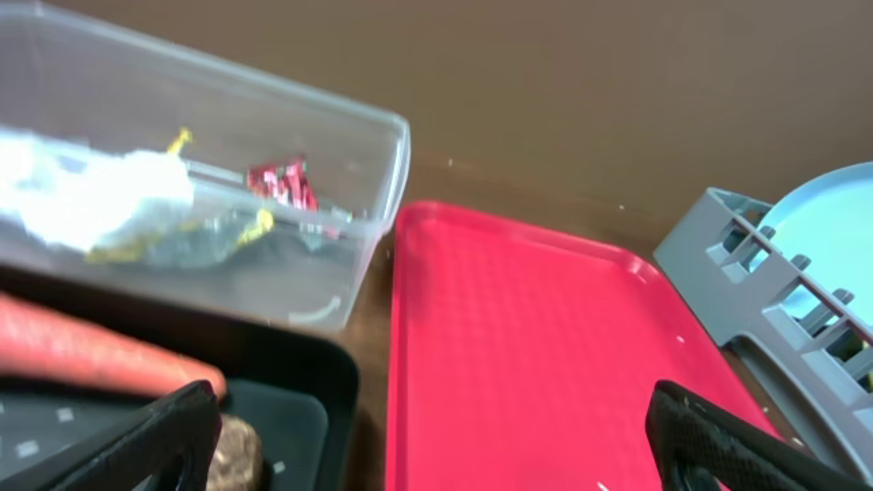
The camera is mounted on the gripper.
Which of these is nearer to the robot's fingertips: the carrot at [59, 348] or the black tray at [289, 370]?
the black tray
